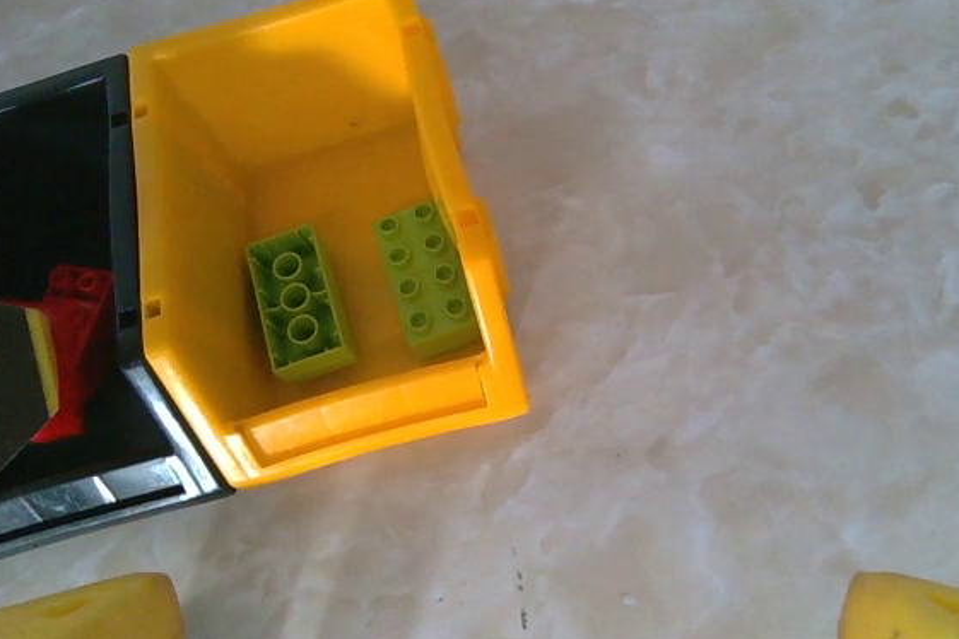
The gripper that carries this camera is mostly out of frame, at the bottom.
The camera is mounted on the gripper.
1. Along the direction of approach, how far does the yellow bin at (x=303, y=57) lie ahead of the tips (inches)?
Ignoring sideways offset, the yellow bin at (x=303, y=57) is ahead of the fingertips along the tool axis by 9.7 in.
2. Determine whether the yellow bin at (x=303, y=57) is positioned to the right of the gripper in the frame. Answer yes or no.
no
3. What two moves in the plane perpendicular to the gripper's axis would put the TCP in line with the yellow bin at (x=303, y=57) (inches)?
The in-plane displacement from the gripper axis to the yellow bin at (x=303, y=57) amounts to 3.4 in left and 2.5 in up.
